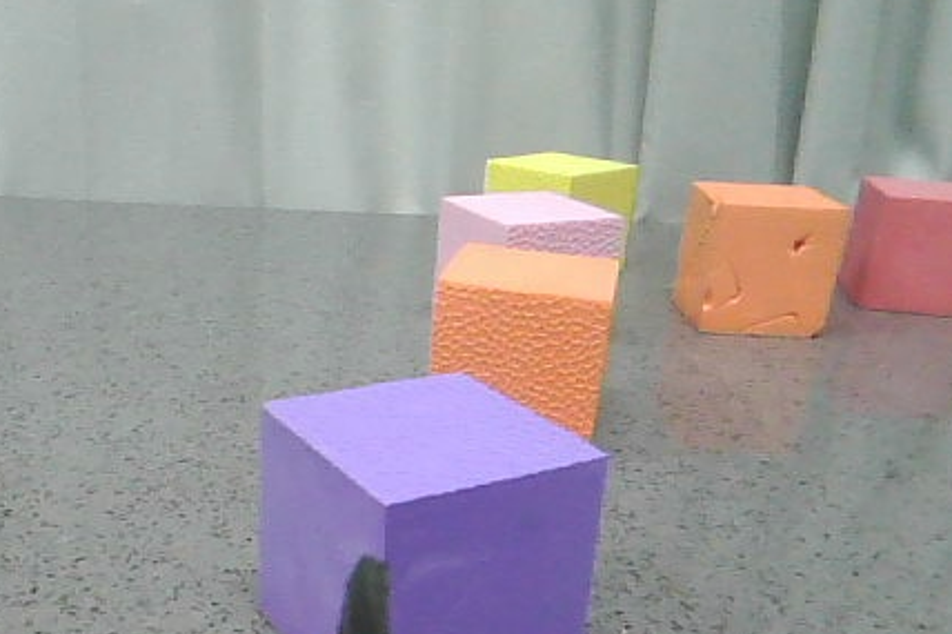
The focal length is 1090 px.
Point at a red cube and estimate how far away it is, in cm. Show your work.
Pixel: (928, 236)
Edges: (919, 311), (931, 183)
Span in pixels = √((931 - 919)² + (311 - 183)²) = 129 px
True span ≈ 6.6 cm
Depth = focal length · true span / span in pixels = 1090 · 6.6 / 129 = 55.8 cm
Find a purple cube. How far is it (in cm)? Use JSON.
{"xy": [434, 474], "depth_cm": 23.2}
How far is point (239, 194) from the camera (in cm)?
75.4
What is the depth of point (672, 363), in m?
0.49
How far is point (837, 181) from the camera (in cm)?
75.8
